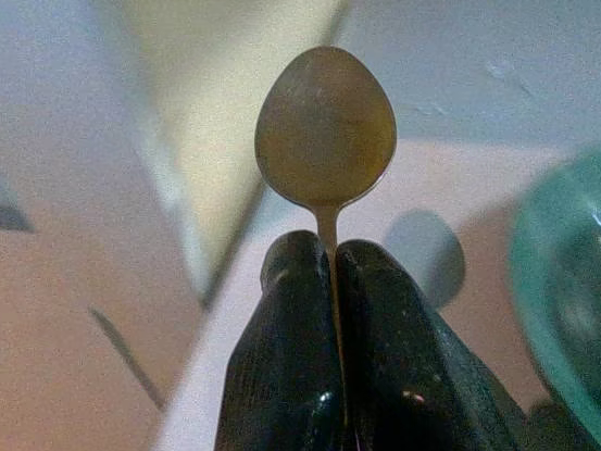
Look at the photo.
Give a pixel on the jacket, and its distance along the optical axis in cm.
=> I'd need a view that shows the jacket, and this one doesn't.
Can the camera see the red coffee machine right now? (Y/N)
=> N
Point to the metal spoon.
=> [326, 130]
